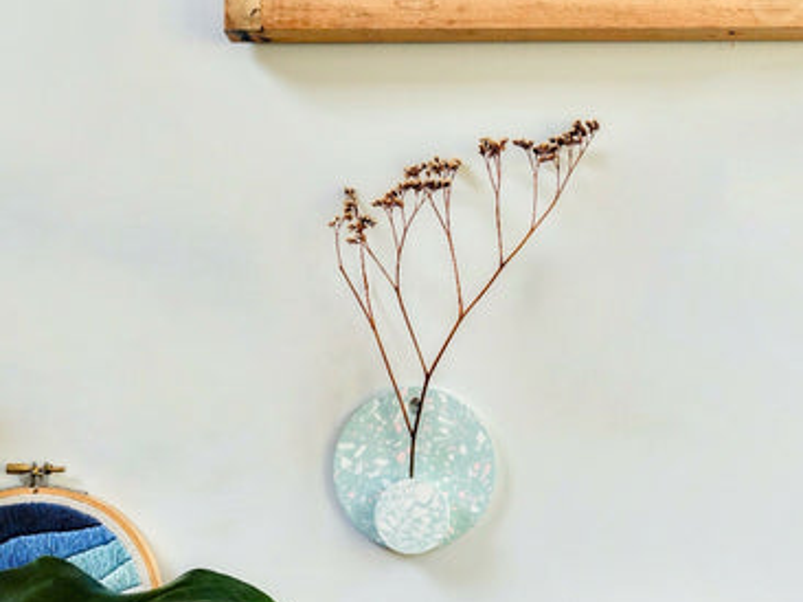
the dried flower sprig at x=439, y=207–the round ceramic wall vase at x=433, y=477 distance	16.8 cm
gripper opening for the round ceramic wall vase at x=433, y=477	10.0 cm
range to the round ceramic wall vase at x=433, y=477	89.3 cm
